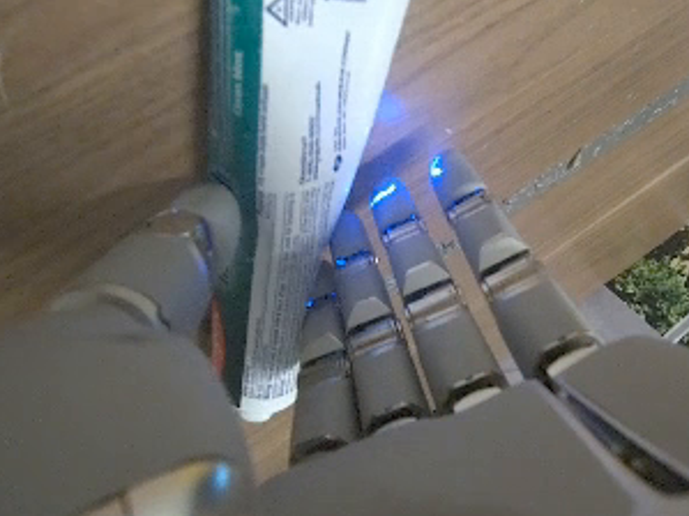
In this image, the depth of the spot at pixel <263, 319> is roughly 6.1 inches.
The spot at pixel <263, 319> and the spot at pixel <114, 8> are 3.1 inches apart.
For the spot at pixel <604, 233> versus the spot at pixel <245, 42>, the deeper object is the spot at pixel <604, 233>.
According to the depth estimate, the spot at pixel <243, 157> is 5.1 inches from the camera.
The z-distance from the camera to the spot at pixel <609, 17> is 7.9 inches.
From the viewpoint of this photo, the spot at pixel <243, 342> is 6.4 inches away.
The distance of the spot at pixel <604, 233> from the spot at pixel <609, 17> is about 9.1 inches.
